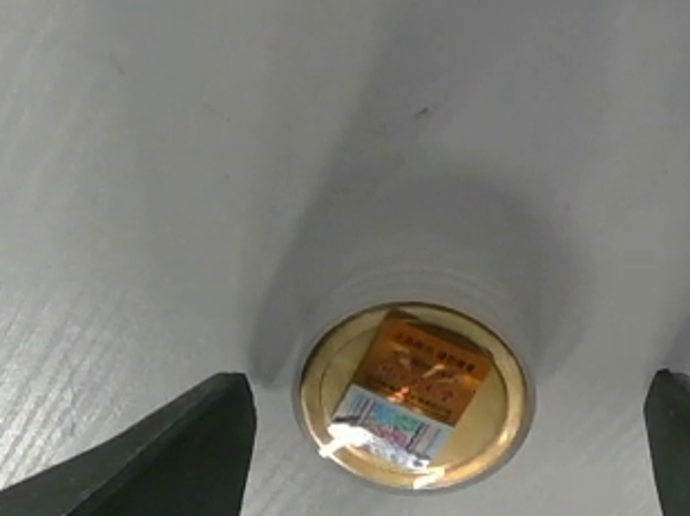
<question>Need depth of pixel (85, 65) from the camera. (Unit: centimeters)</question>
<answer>13.5</answer>
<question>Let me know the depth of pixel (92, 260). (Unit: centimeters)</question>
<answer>14.9</answer>
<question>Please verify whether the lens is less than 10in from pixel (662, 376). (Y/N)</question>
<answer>Y</answer>
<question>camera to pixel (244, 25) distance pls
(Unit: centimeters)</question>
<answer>12.8</answer>
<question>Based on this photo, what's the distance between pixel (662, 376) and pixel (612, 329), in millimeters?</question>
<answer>11</answer>
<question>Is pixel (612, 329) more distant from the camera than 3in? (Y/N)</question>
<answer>Y</answer>
